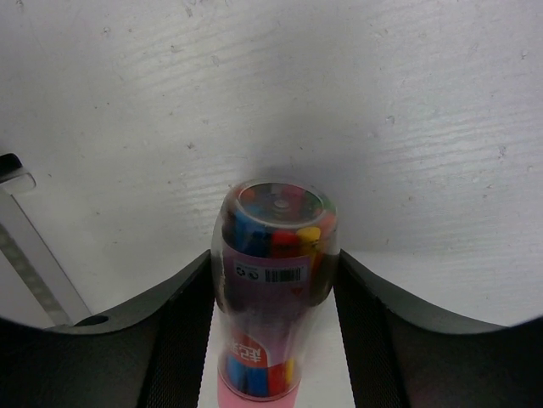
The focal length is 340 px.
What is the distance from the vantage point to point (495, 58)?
0.375ft

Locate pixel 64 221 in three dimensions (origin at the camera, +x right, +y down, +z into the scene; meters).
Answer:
(-0.110, 0.006, 0.170)

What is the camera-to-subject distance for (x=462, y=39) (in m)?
0.113

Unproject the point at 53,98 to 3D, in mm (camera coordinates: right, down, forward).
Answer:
(-97, -48, 141)

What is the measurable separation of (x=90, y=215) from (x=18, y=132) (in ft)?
0.158

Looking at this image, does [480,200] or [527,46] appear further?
[480,200]

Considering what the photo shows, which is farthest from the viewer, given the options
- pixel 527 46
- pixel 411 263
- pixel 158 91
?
pixel 411 263

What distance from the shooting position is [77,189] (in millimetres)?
160

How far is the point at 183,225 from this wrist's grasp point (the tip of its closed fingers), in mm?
47

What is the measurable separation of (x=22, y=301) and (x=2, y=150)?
72 millimetres

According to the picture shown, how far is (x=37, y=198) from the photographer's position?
166 mm

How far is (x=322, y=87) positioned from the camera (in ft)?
0.413

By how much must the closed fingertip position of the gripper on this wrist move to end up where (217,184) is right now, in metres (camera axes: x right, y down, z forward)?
(-0.026, -0.029, 0.000)

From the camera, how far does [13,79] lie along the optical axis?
0.459 feet

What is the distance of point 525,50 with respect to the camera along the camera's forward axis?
0.112m

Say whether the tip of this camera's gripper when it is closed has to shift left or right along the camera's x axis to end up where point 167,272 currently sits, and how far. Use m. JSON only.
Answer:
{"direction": "left", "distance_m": 0.057}

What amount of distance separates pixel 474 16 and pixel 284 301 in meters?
0.115

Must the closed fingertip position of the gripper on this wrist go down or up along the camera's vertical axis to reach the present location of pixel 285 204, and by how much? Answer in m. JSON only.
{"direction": "up", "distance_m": 0.020}

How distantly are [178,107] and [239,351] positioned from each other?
10.1cm

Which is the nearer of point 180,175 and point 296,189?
point 296,189

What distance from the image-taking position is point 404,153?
13.3cm

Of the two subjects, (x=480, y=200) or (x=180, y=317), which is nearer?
(x=180, y=317)

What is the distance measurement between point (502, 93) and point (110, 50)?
5.85 inches

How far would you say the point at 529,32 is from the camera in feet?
0.361

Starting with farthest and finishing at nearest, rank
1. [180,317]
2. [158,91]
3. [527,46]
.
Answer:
[158,91] → [527,46] → [180,317]

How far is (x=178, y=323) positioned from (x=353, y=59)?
0.104 m

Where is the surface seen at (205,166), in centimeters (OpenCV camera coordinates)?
(-3.2, -1.9, 14.6)
